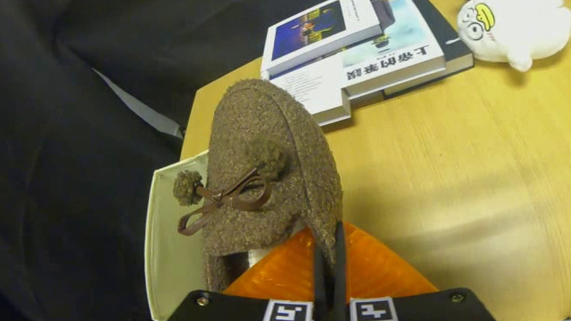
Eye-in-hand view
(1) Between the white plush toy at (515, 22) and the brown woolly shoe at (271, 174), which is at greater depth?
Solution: the white plush toy
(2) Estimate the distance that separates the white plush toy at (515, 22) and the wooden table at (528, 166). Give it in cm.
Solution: about 23.1 cm
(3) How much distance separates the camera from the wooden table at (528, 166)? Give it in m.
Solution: about 0.262 m
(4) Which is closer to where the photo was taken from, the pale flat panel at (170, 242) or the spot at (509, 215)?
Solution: the spot at (509, 215)
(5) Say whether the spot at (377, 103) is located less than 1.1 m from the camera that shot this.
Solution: yes
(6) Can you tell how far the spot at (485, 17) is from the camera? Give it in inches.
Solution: about 10.9 in
